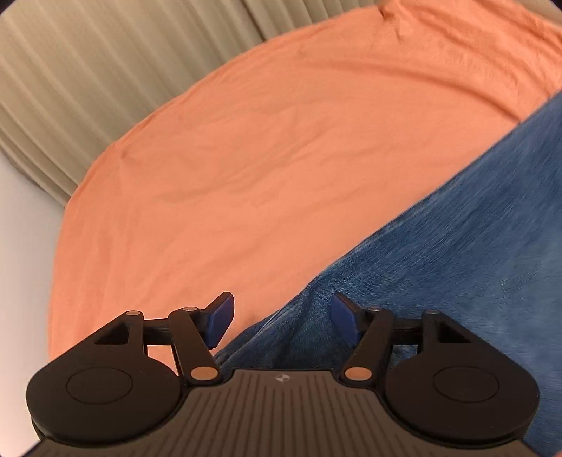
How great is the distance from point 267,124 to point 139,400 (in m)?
0.369

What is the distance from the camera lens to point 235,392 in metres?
0.054

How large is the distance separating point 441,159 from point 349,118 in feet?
0.426

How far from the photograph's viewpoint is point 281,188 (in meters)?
0.278

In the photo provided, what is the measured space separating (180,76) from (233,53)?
10.51 inches

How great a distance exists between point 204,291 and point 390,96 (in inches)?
13.53

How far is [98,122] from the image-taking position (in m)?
0.897

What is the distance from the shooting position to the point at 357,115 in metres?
0.306

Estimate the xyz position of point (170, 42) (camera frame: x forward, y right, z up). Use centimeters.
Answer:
(83.2, -50.4, 85.3)

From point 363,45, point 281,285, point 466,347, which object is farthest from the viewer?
point 363,45

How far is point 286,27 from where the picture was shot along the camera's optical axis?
3.306 ft

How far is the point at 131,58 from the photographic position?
2.615 ft

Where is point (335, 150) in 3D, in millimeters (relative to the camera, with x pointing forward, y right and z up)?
(283, 57, 98)

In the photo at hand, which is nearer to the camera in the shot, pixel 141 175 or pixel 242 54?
pixel 141 175

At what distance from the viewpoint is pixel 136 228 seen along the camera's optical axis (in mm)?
335

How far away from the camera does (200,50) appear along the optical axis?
0.916m

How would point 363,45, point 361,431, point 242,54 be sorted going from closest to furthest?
point 361,431, point 363,45, point 242,54

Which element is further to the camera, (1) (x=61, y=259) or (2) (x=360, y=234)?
(1) (x=61, y=259)

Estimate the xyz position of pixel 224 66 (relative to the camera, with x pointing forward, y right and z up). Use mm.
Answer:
(564, -159, 442)

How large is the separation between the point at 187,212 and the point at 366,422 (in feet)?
1.009

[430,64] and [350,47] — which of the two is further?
[350,47]

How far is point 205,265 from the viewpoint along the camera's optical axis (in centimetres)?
25.8

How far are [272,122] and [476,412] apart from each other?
0.383 metres
